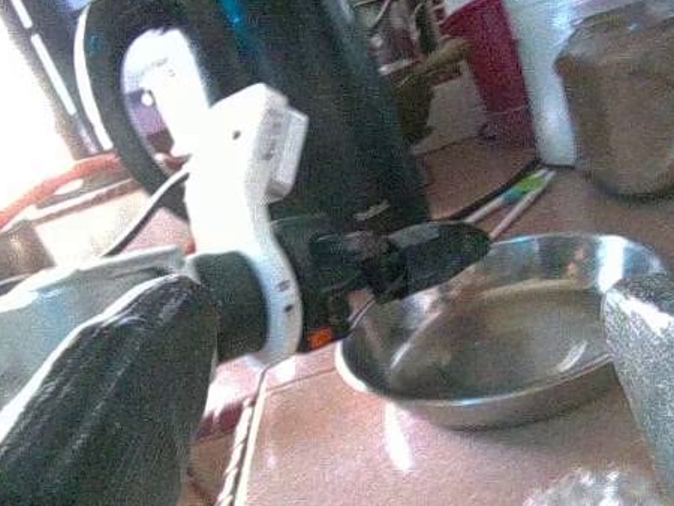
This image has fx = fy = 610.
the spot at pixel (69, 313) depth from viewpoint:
209mm.
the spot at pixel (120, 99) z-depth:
451mm.
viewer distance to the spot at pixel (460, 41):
535mm.
